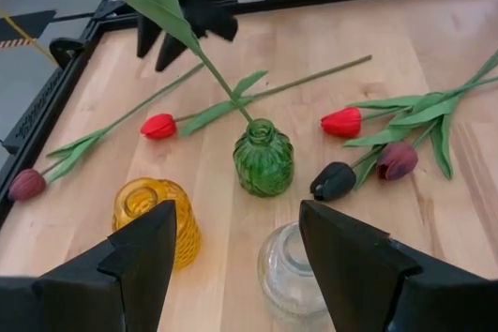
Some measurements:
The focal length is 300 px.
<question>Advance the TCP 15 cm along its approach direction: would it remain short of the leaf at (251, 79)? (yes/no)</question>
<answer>Yes</answer>
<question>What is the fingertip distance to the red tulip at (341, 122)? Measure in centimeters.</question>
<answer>28.1</answer>
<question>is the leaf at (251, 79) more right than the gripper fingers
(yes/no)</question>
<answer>Yes</answer>
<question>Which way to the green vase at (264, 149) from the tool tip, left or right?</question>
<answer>right</answer>
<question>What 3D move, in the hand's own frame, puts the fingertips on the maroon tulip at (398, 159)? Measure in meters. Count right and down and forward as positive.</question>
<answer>0.172, 0.039, 0.183</answer>
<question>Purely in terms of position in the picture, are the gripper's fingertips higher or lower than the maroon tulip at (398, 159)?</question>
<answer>Lower</answer>
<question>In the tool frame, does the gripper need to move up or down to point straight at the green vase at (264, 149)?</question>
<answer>down</answer>
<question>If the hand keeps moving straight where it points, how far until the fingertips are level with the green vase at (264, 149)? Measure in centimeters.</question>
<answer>19.3</answer>
